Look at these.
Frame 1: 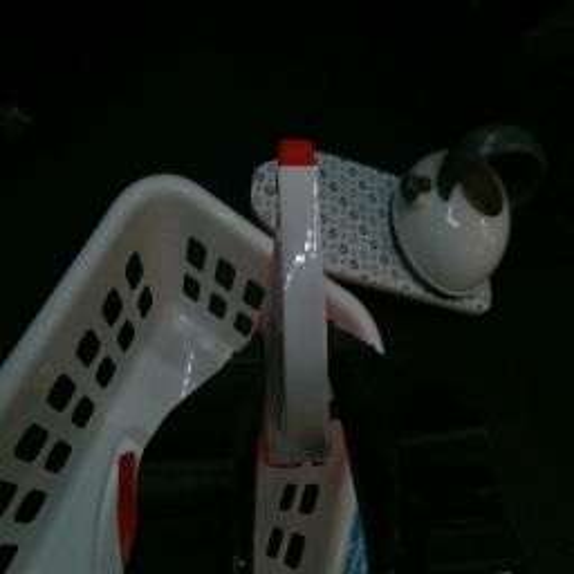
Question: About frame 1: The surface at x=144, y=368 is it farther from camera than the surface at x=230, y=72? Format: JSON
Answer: {"result": false}

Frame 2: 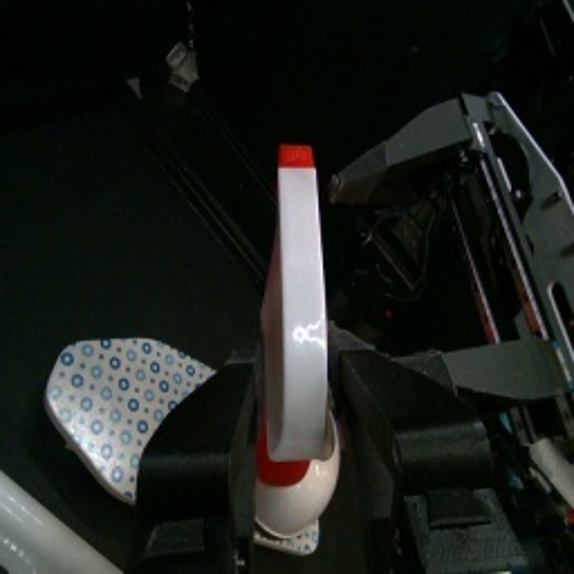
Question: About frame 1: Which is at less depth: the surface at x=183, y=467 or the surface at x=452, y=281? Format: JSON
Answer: {"result": "surface at x=183, y=467"}

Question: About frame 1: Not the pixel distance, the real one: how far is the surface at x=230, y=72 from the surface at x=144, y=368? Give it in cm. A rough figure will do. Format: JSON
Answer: {"result_cm": 31}

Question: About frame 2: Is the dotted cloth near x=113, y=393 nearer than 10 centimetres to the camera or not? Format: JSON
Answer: {"result": false}

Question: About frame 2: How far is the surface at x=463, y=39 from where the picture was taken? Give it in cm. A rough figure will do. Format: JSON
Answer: {"result_cm": 50}

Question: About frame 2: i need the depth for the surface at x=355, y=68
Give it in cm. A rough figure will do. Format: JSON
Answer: {"result_cm": 56}

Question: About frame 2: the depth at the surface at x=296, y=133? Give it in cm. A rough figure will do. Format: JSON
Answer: {"result_cm": 63}

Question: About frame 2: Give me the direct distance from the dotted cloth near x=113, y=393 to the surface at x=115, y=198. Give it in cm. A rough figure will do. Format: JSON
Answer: {"result_cm": 20}

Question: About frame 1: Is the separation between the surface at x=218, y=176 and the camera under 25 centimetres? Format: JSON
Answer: {"result": false}

